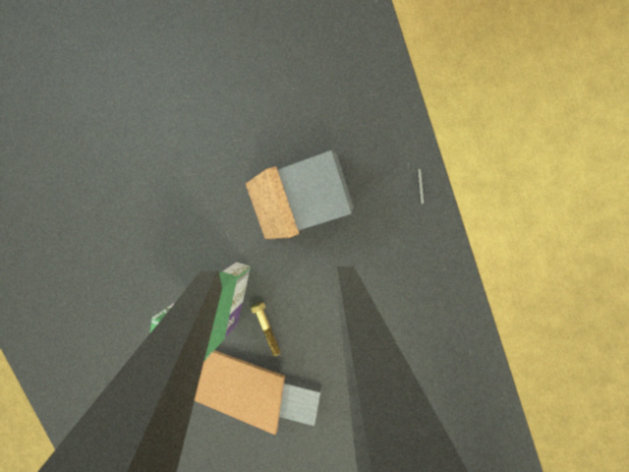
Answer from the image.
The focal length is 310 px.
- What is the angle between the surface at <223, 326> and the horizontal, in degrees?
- 90 degrees
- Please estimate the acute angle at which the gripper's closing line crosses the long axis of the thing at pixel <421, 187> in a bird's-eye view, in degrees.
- 83 degrees
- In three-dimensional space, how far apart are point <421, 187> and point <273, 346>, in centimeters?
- 24 cm
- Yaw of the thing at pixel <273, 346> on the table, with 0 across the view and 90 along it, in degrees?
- 69 degrees
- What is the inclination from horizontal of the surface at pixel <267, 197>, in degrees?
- 52 degrees
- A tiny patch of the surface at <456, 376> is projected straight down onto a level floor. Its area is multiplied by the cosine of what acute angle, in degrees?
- 0 degrees
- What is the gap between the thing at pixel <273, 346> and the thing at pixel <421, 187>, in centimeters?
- 20 cm
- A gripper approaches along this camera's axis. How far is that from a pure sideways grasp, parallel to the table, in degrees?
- 76 degrees
